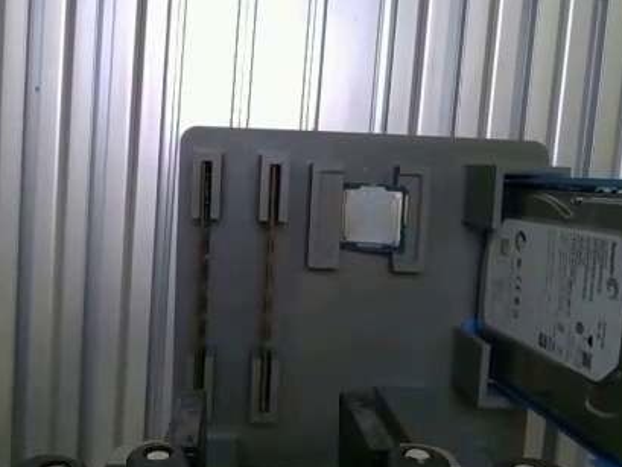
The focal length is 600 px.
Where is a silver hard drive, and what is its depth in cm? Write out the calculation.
Location: (557, 292)
Edge pixels: (583, 442), (608, 192)
Size in pixels = sqrt((608 - 583)**2 + (442 - 192)**2) = 251 px
Real size ~ 10.1 cm
Depth = focal length * real size / size in pixels = 600 * 10.1 / 251 = 24.1 cm
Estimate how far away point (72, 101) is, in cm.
33.6
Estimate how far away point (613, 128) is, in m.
0.338
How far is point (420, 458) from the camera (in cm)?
10.4
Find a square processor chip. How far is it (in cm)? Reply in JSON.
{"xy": [371, 219], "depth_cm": 32.7}
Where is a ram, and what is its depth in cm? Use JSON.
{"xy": [269, 292], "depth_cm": 33.5}
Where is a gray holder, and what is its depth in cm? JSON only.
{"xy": [352, 336], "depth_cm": 34.0}
